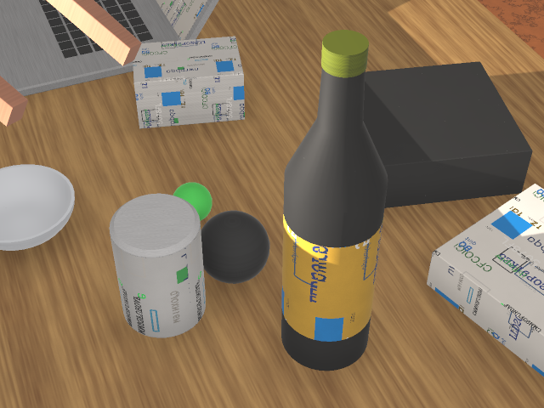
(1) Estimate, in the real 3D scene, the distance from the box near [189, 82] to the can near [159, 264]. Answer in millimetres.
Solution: 306 mm.
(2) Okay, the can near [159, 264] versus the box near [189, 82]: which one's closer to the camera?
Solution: The can.
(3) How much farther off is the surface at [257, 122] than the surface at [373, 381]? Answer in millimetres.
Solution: 255 mm.
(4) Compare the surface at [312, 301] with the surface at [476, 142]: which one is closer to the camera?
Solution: The surface at [312, 301].
